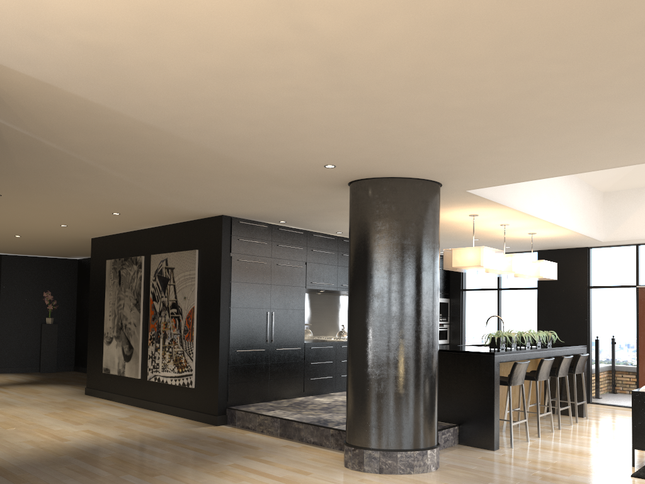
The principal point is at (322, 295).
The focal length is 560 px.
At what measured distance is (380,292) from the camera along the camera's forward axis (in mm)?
5156

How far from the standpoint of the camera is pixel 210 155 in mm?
4577

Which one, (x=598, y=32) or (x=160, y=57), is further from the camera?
(x=160, y=57)

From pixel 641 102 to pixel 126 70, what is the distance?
117 inches

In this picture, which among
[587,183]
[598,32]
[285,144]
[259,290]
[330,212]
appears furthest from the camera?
[587,183]

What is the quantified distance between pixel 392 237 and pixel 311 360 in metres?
3.71

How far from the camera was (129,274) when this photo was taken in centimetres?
875

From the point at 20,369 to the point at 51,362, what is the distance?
2.30 feet

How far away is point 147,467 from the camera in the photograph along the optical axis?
5.17m

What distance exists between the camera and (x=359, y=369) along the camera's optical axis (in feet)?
17.1

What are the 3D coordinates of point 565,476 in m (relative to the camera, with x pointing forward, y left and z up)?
(5.10, -2.24, -1.66)

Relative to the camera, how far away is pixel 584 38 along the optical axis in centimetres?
257

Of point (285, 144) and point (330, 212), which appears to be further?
point (330, 212)

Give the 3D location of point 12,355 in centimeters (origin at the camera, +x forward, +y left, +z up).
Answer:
(1286, 716, -138)

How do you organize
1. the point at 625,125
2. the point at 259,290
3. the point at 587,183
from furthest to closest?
the point at 587,183 → the point at 259,290 → the point at 625,125

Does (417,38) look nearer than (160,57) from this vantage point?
Yes

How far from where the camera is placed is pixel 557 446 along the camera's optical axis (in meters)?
6.33

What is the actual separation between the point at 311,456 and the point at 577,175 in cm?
571

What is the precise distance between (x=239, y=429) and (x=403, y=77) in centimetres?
508

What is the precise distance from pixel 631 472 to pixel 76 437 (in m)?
5.86

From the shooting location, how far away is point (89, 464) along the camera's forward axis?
5.22 metres

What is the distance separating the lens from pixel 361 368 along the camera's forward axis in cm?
520

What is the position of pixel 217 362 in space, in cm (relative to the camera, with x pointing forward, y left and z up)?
(720, 136, -87)
